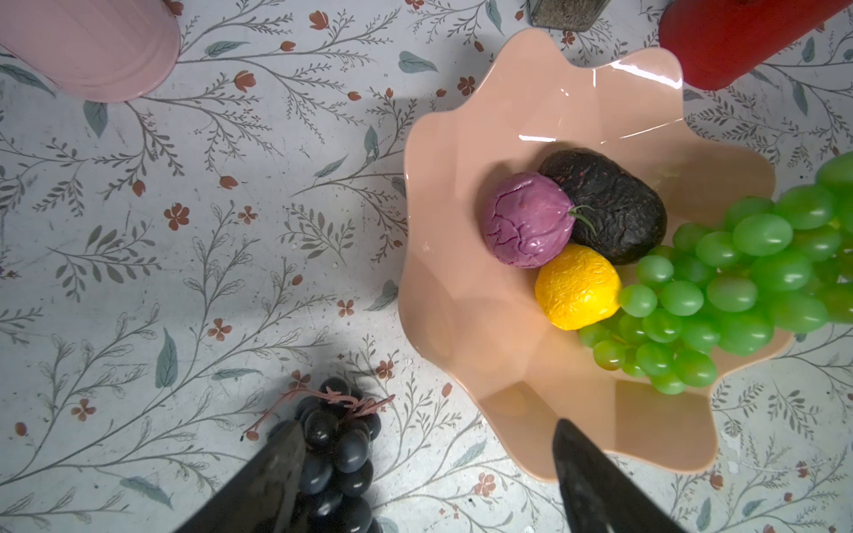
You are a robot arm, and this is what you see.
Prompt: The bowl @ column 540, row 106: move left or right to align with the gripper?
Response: left

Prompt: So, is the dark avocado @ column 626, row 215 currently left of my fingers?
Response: no

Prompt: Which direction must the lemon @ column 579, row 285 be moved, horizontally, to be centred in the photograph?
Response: left

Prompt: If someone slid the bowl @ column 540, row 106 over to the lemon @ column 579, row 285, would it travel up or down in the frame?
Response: down

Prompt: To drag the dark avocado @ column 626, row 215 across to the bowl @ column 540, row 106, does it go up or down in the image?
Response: up

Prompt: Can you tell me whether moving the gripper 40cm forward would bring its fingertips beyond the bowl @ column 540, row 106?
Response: yes

